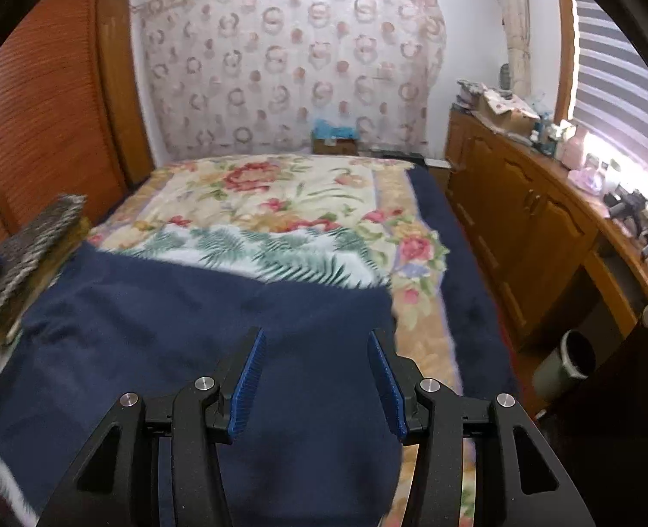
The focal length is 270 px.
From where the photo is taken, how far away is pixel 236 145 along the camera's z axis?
188.9 cm

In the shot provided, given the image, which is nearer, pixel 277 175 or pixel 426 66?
pixel 277 175

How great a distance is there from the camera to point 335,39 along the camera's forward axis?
1347mm

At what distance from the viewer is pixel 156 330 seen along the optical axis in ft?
0.761

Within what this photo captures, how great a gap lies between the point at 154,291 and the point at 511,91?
2.054 metres

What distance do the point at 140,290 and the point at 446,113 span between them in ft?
7.015

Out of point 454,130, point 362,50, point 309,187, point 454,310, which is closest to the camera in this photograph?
point 454,310

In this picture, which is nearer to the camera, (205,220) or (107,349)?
(107,349)

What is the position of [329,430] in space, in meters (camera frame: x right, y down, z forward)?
(0.005, 0.114, 0.158)

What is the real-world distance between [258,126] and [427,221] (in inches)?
60.56

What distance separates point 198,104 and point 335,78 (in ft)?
3.466

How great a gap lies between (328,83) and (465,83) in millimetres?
968

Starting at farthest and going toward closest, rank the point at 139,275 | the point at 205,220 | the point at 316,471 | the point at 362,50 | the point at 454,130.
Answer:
1. the point at 454,130
2. the point at 362,50
3. the point at 205,220
4. the point at 139,275
5. the point at 316,471

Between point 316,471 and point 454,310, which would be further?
point 454,310

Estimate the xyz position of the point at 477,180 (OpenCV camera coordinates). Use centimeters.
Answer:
(94.8, -50.9, 138.4)

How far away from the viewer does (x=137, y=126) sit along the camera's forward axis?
1.579m

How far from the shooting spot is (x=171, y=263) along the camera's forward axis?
0.303 meters

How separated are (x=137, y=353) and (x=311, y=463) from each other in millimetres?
200

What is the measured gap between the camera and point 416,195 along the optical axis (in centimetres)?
100.3

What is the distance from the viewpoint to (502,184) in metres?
1.120

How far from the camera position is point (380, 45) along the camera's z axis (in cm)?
134.1

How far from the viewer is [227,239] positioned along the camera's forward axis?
29.24 inches

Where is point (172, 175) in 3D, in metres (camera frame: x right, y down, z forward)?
(-0.774, -0.452, 1.154)
